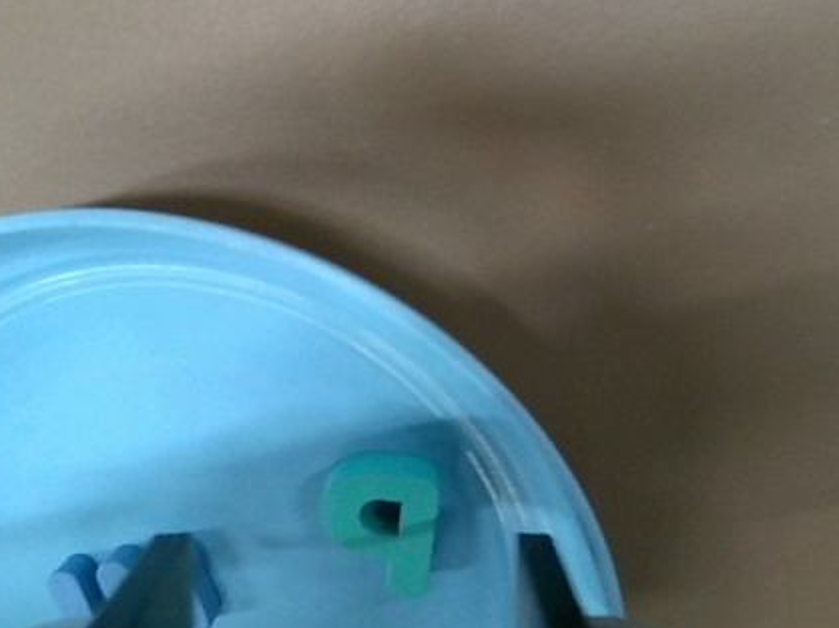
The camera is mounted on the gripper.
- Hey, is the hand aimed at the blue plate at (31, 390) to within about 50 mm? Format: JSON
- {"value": false}
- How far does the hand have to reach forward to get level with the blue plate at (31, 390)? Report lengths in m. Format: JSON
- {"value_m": 0.012}
